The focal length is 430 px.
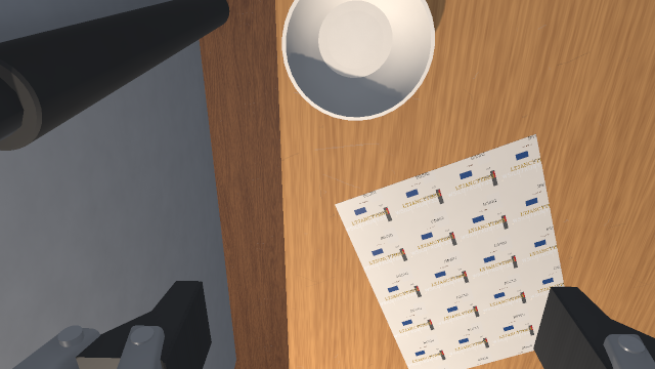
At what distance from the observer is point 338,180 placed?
0.440 metres

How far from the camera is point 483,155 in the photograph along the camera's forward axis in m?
0.428

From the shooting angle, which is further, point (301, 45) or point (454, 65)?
point (454, 65)

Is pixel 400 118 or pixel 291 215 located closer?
pixel 400 118

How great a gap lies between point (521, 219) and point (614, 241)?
114 mm

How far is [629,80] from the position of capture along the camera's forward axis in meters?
0.396

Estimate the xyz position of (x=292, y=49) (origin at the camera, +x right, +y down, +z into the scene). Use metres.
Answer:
(-0.029, -0.110, 0.353)

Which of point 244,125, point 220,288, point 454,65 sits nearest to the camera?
point 454,65

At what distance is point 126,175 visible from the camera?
0.757 m

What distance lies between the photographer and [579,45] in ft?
1.252

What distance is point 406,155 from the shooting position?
428 mm

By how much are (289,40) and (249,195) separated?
1113 mm

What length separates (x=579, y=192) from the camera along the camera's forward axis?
1.473ft

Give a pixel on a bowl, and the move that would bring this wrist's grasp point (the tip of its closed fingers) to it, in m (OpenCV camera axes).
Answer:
[357,53], offset (0.015, -0.149, 0.265)

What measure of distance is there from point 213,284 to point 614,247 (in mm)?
1158

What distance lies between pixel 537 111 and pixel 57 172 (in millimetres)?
572

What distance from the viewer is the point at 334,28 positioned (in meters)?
0.369

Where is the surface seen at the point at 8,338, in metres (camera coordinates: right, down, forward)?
(-0.350, 0.169, 0.473)
